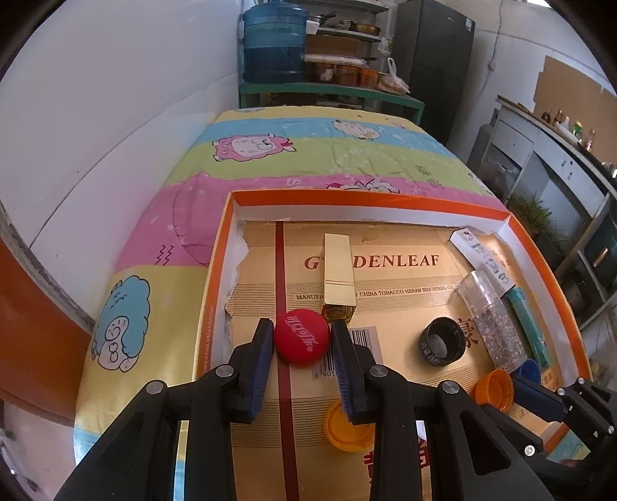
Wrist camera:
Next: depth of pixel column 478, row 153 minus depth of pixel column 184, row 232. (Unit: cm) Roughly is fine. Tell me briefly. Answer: By about 102 cm.
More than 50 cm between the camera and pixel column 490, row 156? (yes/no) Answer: yes
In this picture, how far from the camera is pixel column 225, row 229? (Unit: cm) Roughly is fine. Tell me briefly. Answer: Looks like 15 cm.
